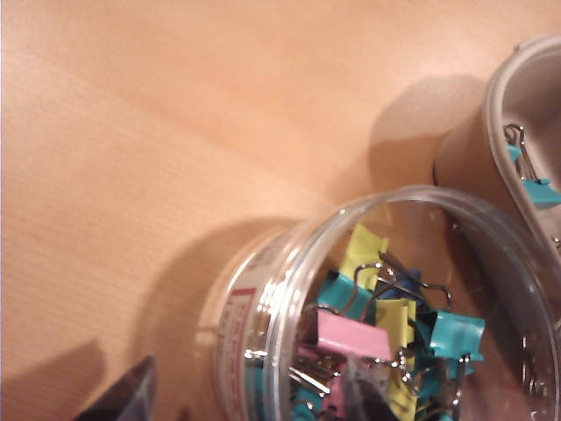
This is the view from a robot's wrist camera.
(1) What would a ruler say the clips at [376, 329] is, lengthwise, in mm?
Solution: Around 27 mm.
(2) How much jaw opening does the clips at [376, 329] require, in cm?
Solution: Around 1.2 cm.
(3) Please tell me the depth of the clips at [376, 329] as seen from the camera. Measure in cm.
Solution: Around 12.6 cm.
